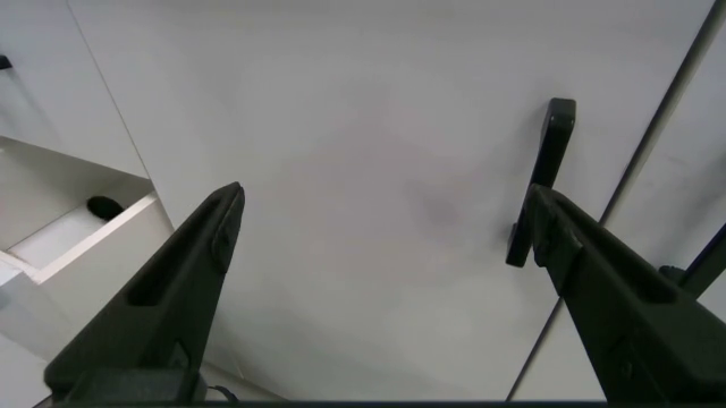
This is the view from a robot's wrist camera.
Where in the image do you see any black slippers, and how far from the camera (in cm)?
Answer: can't see any black slippers
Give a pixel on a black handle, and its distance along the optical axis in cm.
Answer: (545, 169), 17.5 cm
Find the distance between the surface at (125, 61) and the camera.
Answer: 29.5 cm
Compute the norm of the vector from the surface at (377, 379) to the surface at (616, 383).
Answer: 38.4 cm
